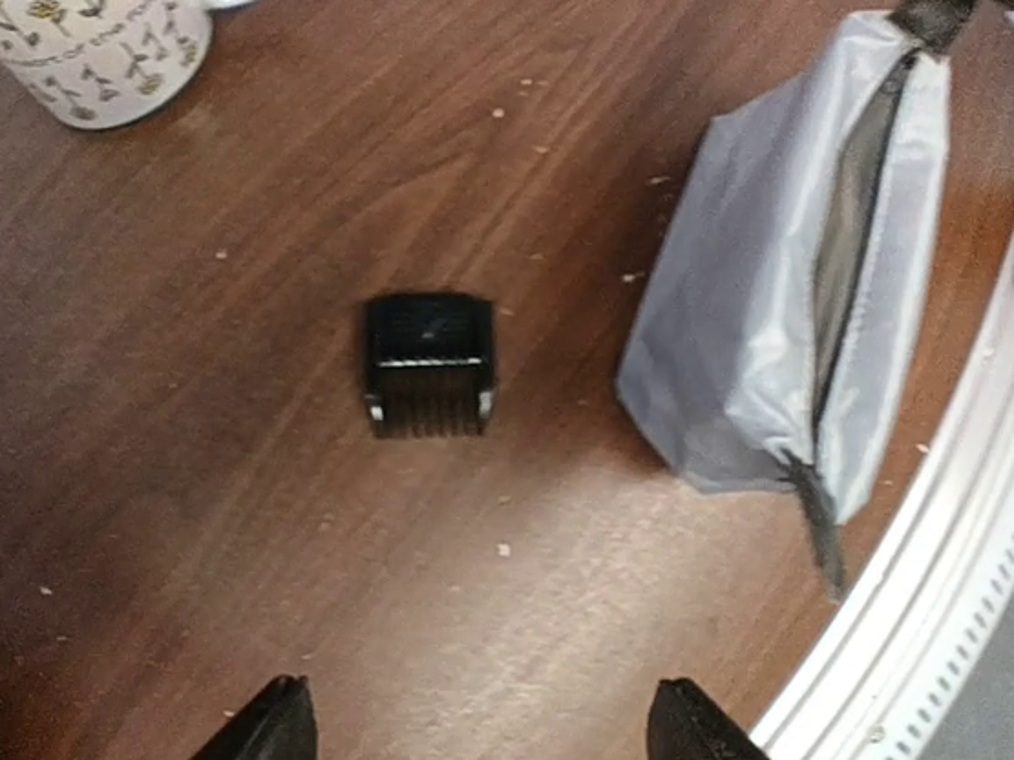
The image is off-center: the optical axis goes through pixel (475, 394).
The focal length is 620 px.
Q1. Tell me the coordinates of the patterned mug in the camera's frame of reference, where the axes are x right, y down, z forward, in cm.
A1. (-12.9, -12.7, 15.5)

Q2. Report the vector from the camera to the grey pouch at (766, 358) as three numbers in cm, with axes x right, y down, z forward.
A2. (7.7, -0.9, 15.2)

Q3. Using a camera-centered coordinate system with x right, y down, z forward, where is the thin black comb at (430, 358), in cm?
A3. (-1.7, -1.3, 22.4)

